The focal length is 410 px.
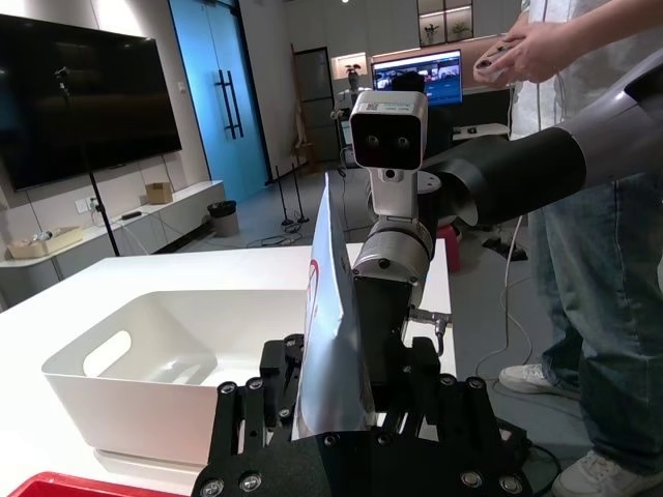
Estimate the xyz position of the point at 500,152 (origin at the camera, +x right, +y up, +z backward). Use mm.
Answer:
(163, 97, -390)

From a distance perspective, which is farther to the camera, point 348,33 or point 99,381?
point 348,33

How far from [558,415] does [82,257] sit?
2652mm

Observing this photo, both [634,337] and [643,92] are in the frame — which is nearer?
[643,92]

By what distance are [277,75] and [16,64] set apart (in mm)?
3346

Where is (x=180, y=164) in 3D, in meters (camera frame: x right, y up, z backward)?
(-1.475, 0.871, -3.970)

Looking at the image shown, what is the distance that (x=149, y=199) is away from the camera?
3.495 m

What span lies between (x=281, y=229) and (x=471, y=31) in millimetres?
3508

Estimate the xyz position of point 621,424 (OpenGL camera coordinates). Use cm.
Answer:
(64.1, -37.9, -89.3)

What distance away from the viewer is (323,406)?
14.4cm

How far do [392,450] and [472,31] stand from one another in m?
5.782

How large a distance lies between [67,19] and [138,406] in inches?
139.99

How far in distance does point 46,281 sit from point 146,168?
60.23 inches

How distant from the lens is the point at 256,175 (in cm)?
521.3

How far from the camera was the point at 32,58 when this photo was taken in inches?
103.13

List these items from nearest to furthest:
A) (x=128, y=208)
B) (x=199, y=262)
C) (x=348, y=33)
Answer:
(x=199, y=262)
(x=128, y=208)
(x=348, y=33)

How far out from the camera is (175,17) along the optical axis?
3868 mm

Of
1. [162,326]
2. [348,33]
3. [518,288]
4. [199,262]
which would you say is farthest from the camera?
[348,33]

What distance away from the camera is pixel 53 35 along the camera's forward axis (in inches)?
107.93

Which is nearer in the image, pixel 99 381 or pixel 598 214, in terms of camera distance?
pixel 99 381

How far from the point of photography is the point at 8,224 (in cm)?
250.4

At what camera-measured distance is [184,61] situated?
13.101 feet

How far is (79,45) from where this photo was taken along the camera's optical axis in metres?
2.902
